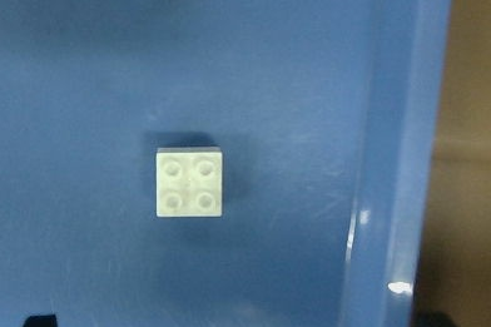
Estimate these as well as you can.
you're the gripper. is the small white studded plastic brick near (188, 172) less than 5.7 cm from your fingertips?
No.

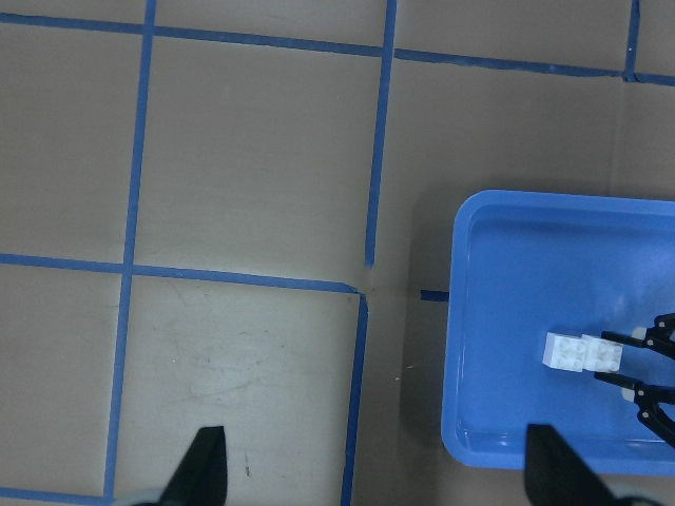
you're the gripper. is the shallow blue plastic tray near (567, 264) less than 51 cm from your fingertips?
Yes.

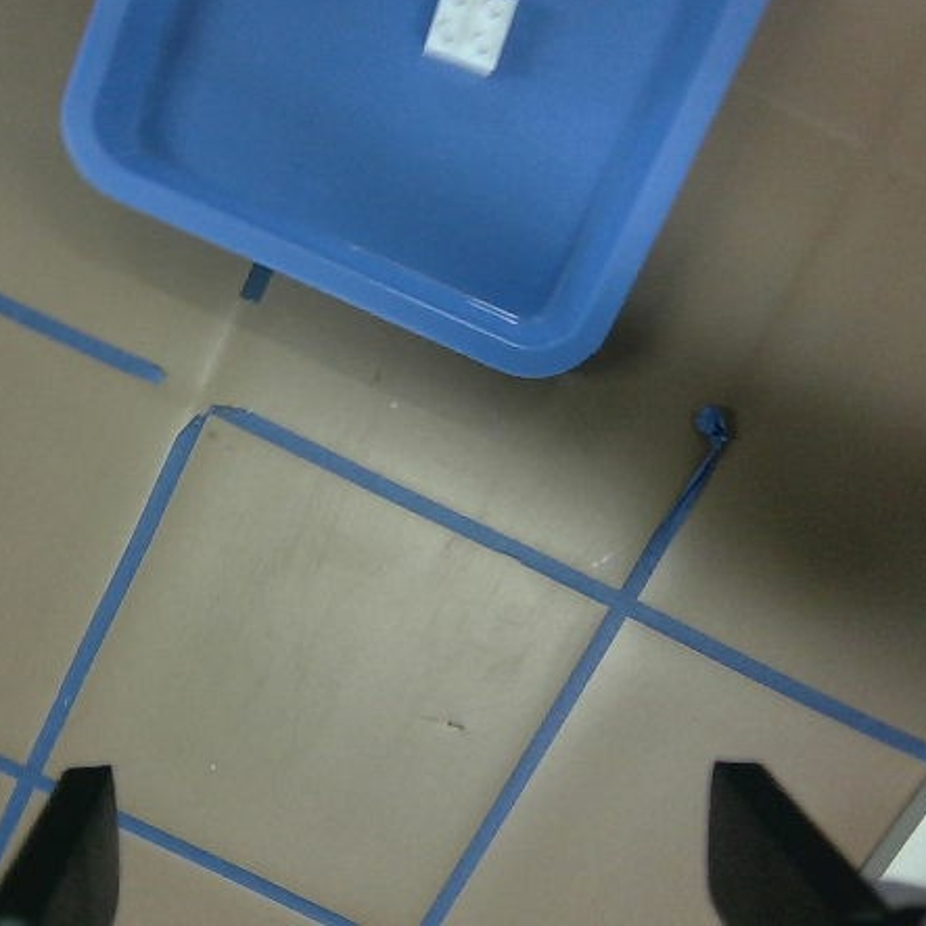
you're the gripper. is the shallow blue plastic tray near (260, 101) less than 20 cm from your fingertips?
No.

